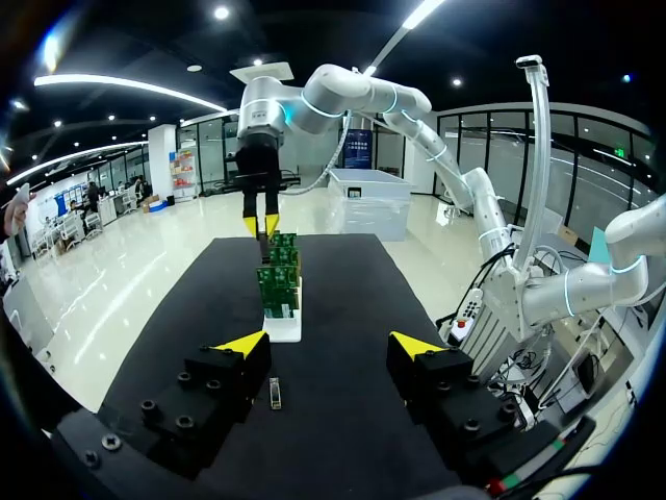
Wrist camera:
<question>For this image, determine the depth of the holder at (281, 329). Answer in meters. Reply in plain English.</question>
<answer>From where the picture was taken, the holder at (281, 329) is about 0.419 m away.</answer>
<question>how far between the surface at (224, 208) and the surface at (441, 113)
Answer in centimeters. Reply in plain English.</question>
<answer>From the surface at (224, 208) to the surface at (441, 113) it is 597.4 cm.</answer>
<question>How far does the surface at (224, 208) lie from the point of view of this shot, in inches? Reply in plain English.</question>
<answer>The surface at (224, 208) lies at roughly 163.1 in from the camera.</answer>
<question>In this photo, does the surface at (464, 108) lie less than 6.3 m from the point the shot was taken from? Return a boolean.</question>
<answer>true</answer>
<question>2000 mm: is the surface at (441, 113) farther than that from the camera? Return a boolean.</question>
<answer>true</answer>
